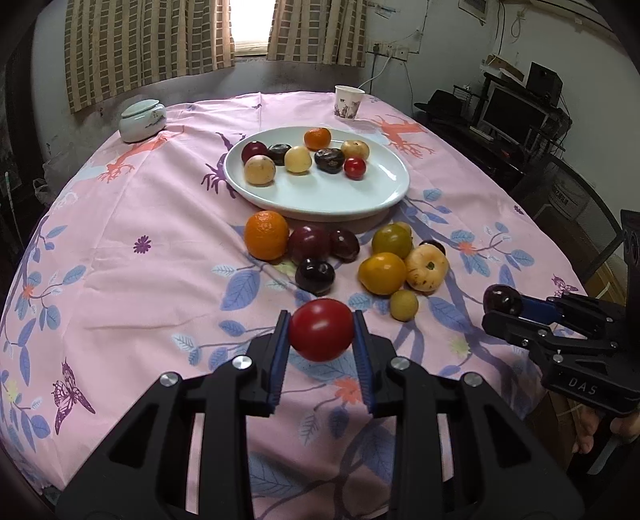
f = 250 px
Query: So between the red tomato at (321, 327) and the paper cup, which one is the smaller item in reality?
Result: the red tomato
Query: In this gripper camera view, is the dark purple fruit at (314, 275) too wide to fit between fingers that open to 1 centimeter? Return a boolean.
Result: true
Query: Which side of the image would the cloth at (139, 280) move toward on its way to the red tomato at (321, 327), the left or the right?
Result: right
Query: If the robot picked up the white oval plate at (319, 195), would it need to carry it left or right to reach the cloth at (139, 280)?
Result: left
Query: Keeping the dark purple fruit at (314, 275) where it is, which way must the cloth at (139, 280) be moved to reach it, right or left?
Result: right
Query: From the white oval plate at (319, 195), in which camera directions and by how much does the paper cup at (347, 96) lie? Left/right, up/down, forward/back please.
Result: 6.5 centimeters right / 28.9 centimeters up / 17.7 centimeters forward
